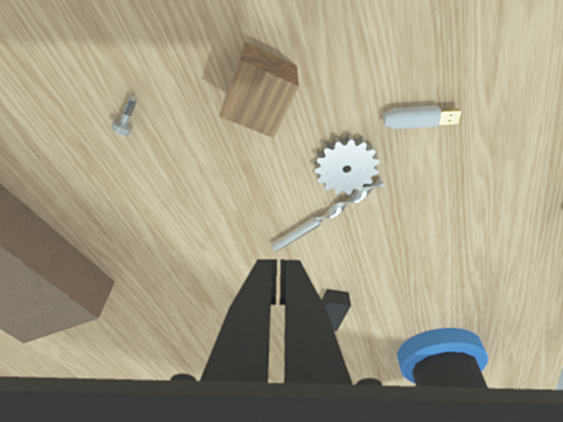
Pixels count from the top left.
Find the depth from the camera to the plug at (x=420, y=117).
226 mm.
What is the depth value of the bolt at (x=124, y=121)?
231 mm.
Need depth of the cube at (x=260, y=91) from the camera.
194 mm.
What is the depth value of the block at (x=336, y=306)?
336 mm.
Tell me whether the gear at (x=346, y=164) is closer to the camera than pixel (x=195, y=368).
Yes.
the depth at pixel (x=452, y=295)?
350 mm.
